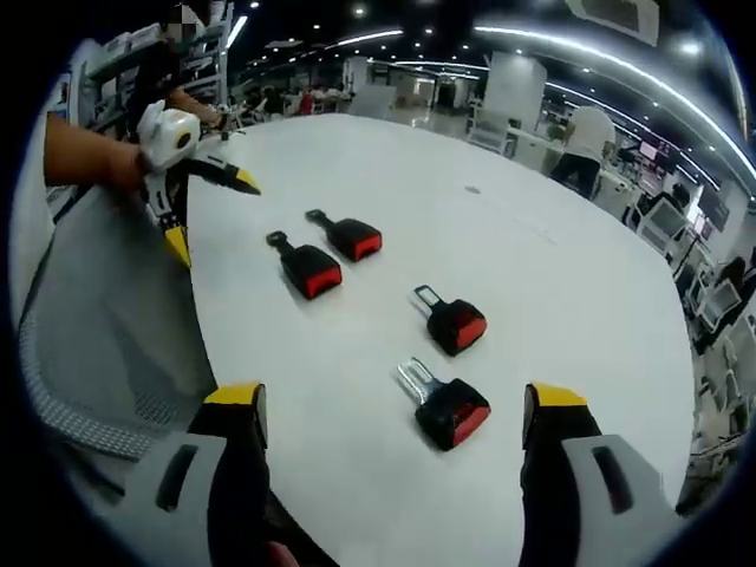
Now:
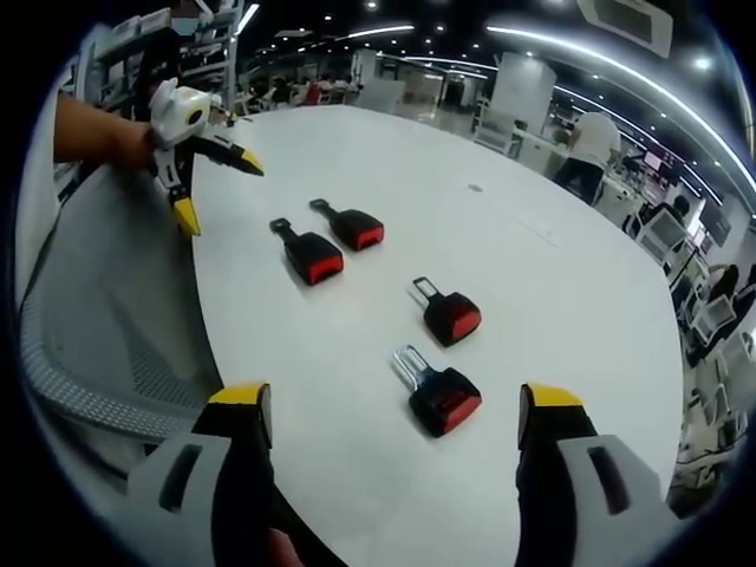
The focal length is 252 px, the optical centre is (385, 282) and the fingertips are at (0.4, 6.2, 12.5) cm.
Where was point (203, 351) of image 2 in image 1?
[204, 370]
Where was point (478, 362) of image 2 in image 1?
[484, 368]
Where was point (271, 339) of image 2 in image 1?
[271, 356]
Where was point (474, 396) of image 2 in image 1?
[482, 406]
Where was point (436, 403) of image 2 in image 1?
[443, 416]
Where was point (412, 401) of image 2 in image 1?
[419, 414]
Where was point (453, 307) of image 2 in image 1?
[456, 315]
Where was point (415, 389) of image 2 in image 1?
[421, 402]
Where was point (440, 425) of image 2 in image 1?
[448, 439]
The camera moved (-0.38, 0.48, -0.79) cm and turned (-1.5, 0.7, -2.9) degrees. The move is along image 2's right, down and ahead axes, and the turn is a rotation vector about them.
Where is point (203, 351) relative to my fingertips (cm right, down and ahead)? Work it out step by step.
In image 1: (204, 370)
Lens distortion: too large to triangulate
Depth ≈ 22.1 cm
Right of the camera ≈ -20.4 cm
Down from the camera ≈ 7.8 cm
From the fingertips = (right, down, depth) - fingertips = (-20.4, 7.8, 22.1) - (0.4, 6.2, 12.5) = (-20.8, 1.6, 9.6) cm
Would the fingertips close on that exact spot? no
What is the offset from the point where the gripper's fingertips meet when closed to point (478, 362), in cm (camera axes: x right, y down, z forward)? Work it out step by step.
In image 1: (484, 368)
Lens distortion: small
Corrected for the turn = (484, 368) rotated by (1.5, -0.7, 2.9) degrees = (475, 365)
Shift in x = 475 - 478 = -3 px, too small to triangulate
Depth ≈ 25.9 cm
Right of the camera ≈ 10.6 cm
Down from the camera ≈ 9.0 cm
From the fingertips = (right, down, depth) - fingertips = (10.6, 9.0, 25.9) - (0.4, 6.2, 12.5) = (10.2, 2.8, 13.4) cm
Would the fingertips close on that exact spot? no
